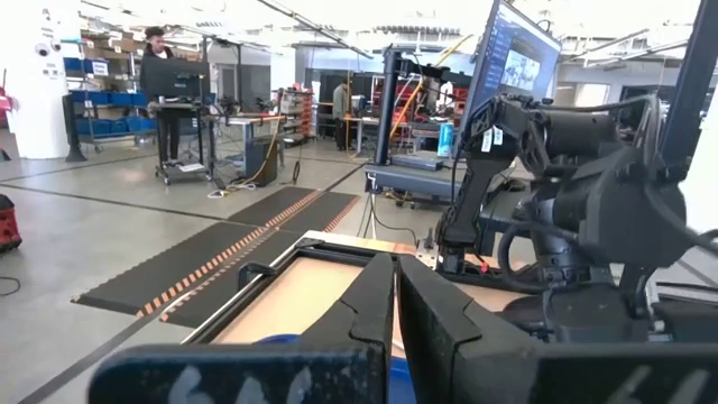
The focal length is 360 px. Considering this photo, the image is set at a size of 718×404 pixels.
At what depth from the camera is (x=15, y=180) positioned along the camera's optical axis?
413.7cm

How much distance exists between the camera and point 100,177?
446.6 cm

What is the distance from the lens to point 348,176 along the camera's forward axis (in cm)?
521.0

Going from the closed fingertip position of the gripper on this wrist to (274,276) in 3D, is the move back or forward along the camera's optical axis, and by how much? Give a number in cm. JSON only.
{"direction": "forward", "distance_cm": 67.1}

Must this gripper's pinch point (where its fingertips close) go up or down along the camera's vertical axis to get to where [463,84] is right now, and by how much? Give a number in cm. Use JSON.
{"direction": "up", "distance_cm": 44.9}

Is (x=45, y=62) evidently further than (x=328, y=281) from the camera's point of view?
Yes

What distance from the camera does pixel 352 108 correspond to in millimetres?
6153

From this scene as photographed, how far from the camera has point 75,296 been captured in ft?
6.986

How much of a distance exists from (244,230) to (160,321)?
51.18 inches

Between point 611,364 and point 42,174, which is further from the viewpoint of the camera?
point 42,174

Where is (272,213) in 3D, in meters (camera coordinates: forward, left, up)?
(3.630, 0.901, -0.084)

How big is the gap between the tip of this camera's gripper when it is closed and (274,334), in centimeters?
55.8

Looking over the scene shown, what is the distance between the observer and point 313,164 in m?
5.833

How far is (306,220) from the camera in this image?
351.4 centimetres

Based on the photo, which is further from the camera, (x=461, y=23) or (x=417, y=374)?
(x=461, y=23)

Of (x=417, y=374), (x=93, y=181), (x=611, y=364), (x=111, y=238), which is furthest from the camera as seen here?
(x=93, y=181)

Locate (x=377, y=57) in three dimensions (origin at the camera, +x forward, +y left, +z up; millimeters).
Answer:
(5817, -244, 2369)

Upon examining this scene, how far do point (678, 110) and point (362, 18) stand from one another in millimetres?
5577

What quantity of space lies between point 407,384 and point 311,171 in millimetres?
5054

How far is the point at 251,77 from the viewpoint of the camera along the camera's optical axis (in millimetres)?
5810

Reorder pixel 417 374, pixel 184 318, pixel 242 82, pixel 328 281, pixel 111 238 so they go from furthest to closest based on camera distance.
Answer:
pixel 242 82 → pixel 111 238 → pixel 184 318 → pixel 328 281 → pixel 417 374

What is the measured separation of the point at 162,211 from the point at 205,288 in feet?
5.455

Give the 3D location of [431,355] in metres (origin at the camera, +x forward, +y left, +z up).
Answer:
(0.070, -0.013, -0.029)

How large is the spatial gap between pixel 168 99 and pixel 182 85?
236 mm

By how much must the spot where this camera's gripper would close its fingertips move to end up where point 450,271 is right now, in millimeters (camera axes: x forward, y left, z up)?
(713, -189, -129)

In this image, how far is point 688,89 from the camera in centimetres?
61.6

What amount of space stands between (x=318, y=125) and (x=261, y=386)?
6450 mm
